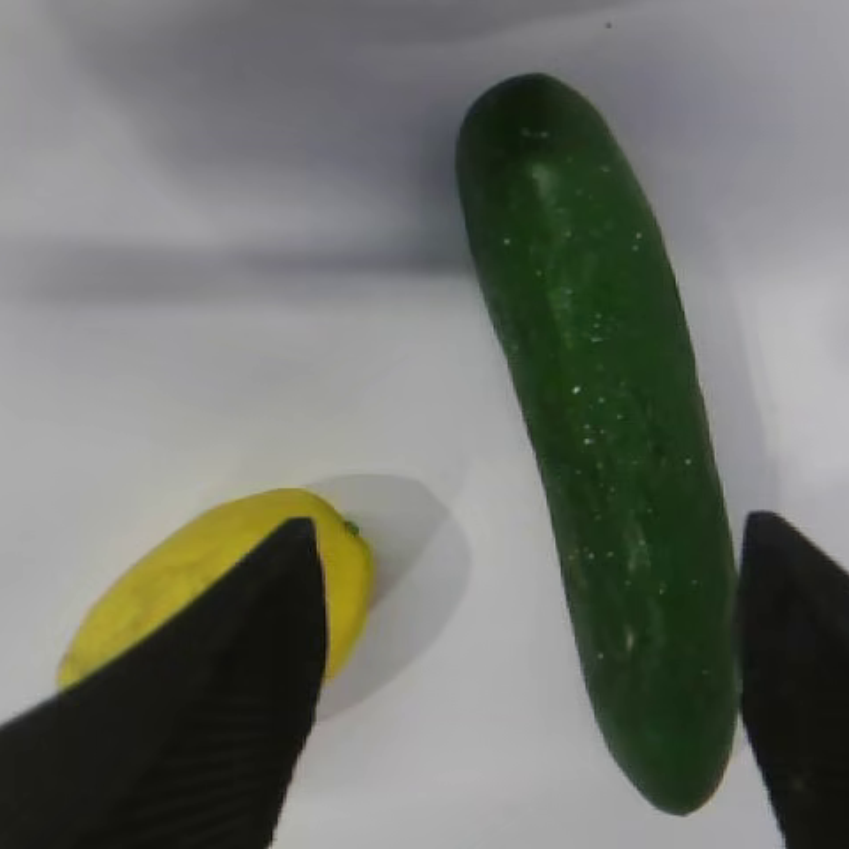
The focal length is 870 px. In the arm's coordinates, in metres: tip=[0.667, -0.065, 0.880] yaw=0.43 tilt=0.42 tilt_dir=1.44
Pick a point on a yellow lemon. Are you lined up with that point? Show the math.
Yellow lemon: at (204, 549)
Spot straight below the gripper: (427, 466)
Error right in the picture ≈ -0.049 m
Error up in the picture ≈ -0.008 m
Picture right, in the arm's axes = (cos(yaw), sin(yaw)) = (cos(0.43), sin(0.43)) = (0.909, 0.417)
Picture up, in the arm's axes = (-sin(yaw), cos(yaw)) = (-0.417, 0.909)
Move = error right * picture right + error up * picture up = -0.049 * (0.909, 0.417) + (-0.008) * (-0.417, 0.909) = (-0.041, -0.028) m
Target = tip + move = (0.667, -0.065) + (-0.041, -0.028) = (0.626, -0.093) m
Distance to move = sqrt((-0.041)^2 + (-0.028)^2) = 0.050 m
Lined up (within 0.02 m)? 0.050 >= 0.02, so no
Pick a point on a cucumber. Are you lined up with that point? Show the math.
Cucumber: at (565, 239)
Spot straight below the gripper: (427, 466)
Error right in the picture ≈ 0.023 m
Error up in the picture ≈ 0.052 m
Picture right, in the arm's axes = (cos(yaw), sin(yaw)) = (cos(0.43), sin(0.43)) = (0.909, 0.417)
Picture up, in the arm's axes = (-sin(yaw), cos(yaw)) = (-0.417, 0.909)
Move = error right * picture right + error up * picture up = 0.023 * (0.909, 0.417) + 0.052 * (-0.417, 0.909) = (-0.001, 0.057) m
Target = tip + move = (0.667, -0.065) + (-0.001, 0.057) = (0.666, -0.008) m
Distance to move = sqrt((-0.001)^2 + 0.057^2) = 0.057 m
Lined up (within 0.02 m)? 0.057 >= 0.02, so no
